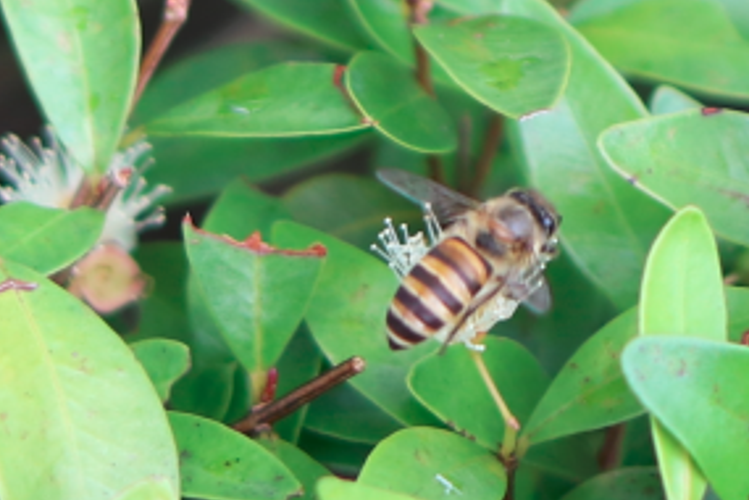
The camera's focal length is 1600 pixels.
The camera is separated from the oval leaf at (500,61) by 0.112 metres.
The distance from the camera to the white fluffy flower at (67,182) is 0.125 metres.
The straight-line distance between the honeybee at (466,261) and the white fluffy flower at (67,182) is 0.035 metres.
